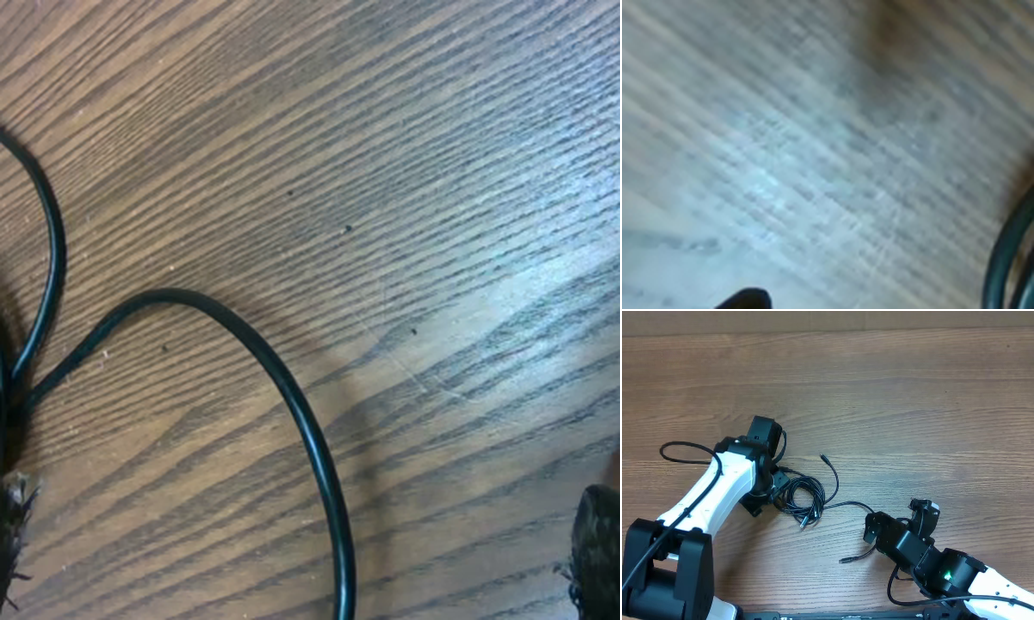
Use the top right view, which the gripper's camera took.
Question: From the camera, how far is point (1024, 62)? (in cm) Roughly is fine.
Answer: ~11 centimetres

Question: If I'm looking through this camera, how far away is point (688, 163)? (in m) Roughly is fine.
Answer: ~0.14 metres

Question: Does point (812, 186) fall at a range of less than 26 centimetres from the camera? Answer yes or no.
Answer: yes

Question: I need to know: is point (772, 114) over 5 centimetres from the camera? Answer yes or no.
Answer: yes

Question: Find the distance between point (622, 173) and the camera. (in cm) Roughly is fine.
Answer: ~14 centimetres

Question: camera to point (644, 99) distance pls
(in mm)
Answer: ~131 millimetres

